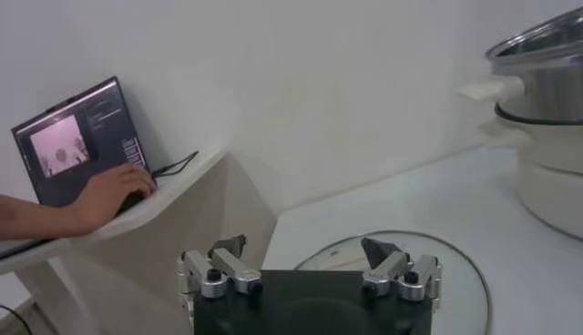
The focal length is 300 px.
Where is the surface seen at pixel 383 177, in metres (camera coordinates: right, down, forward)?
(0.207, 0.019, 0.679)

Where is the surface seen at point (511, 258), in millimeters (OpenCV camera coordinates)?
(254, 105, 345)

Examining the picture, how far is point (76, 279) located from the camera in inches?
34.82

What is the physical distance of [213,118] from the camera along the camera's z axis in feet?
2.257

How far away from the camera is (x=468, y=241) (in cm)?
39.8

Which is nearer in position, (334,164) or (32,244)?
(32,244)

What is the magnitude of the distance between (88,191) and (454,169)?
0.639 metres

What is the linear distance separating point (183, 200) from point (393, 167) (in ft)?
1.691

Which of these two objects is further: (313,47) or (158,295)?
(158,295)

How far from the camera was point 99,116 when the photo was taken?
0.685m

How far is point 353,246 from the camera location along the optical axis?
47.6cm

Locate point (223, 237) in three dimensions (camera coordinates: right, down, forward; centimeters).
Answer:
(-18.1, 17.8, 78.2)

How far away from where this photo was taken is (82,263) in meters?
0.861

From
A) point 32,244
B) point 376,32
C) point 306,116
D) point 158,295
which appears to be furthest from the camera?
point 158,295

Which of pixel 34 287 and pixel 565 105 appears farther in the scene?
pixel 34 287

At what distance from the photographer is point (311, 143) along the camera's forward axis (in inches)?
26.63

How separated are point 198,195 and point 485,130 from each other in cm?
62.0

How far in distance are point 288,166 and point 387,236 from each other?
11.95 inches

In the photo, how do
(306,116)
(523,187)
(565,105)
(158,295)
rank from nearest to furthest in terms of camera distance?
(565,105)
(523,187)
(306,116)
(158,295)

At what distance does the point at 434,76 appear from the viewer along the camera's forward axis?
0.598m

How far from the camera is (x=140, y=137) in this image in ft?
2.384

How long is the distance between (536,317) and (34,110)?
3.397 feet

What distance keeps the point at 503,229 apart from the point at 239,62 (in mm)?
558
